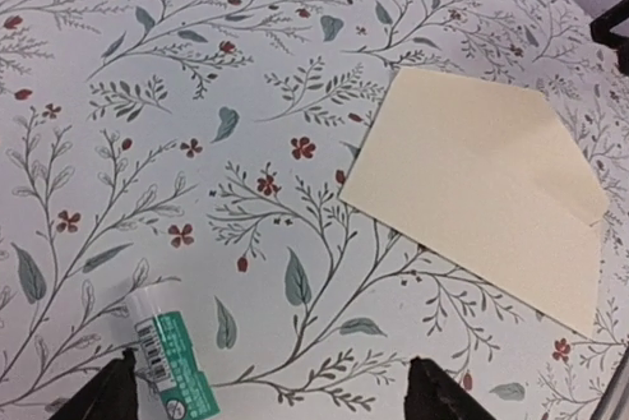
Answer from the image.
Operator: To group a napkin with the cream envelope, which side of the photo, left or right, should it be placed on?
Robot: Right
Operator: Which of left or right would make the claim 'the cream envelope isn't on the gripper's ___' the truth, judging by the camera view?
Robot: Left
